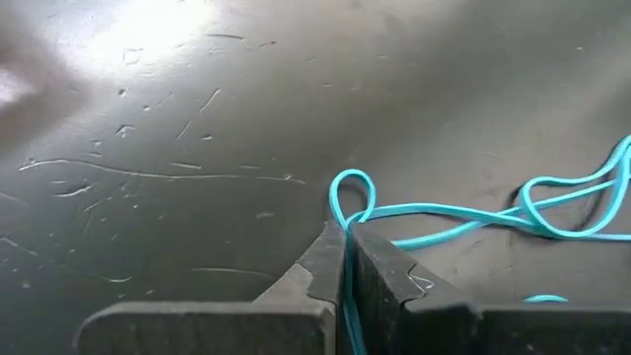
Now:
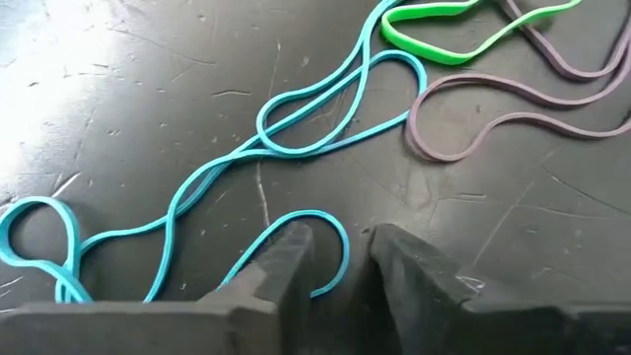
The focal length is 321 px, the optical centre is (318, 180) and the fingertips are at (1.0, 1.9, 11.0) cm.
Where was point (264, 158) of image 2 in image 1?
[518, 227]
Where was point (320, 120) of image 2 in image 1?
[572, 213]
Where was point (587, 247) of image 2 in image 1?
out of view
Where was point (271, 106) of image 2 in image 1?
[534, 183]
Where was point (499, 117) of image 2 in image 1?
out of view
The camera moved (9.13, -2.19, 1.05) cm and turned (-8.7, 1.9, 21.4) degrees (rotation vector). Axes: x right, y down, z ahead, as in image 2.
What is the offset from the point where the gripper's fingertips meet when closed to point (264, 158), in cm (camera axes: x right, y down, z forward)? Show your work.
Match in image 1: (518, 227)
Lens distortion: small
Without the rotation = (518, 227) rotated by (8.7, -1.9, -21.4) degrees = (499, 106)
Shift in x = 499 - 264 = 235 px
Pixels from centre = 499 - 318 = 181 px
Depth = (focal length · move right - pixels from centre · move ahead) / shift = (321 · 9.13 - 181 · 1.05) / 235 = (2930.73 - 190.05) / 235 = 2740.68 / 235 = 11.7 cm
Right of the camera = (x - centre x) · depth / focal length = (264 - 318) · 11.7 / 321 = -2.0 cm
Down from the camera = (y - centre y) · depth / focal length = (158 - 180) · 11.7 / 321 = -0.8 cm
From the fingertips = (right, down, depth) - fingertips = (-2.0, -0.8, 11.7) - (1.0, 1.9, 11.0) = (-3.0, -2.7, 0.7) cm
Between the fingers? no
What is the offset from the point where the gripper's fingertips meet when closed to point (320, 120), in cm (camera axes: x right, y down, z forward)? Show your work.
Match in image 1: (572, 213)
Lens distortion: small
Without the rotation = (572, 213) rotated by (8.7, -1.9, -21.4) degrees = (545, 73)
Shift in x = 545 - 320 = 225 px
Pixels from centre = 545 - 318 = 227 px
Depth = (focal length · move right - pixels from centre · move ahead) / shift = (321 · 9.13 - 227 · 1.05) / 225 = (2930.73 - 238.35) / 225 = 2692.38 / 225 = 12.0 cm
Right of the camera = (x - centre x) · depth / focal length = (320 - 318) · 12.0 / 321 = 0.1 cm
Down from the camera = (y - centre y) · depth / focal length = (120 - 180) · 12.0 / 321 = -2.2 cm
From the fingertips = (right, down, depth) - fingertips = (0.1, -2.2, 12.0) - (1.0, 1.9, 11.0) = (-0.9, -4.1, 1.0) cm
Between the fingers? no
